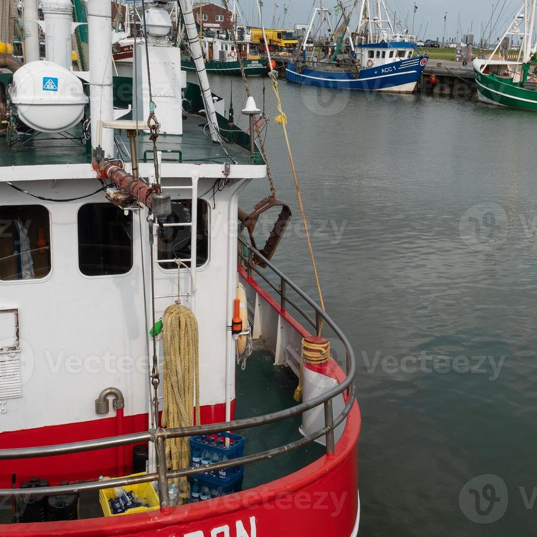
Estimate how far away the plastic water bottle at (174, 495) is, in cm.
499.2
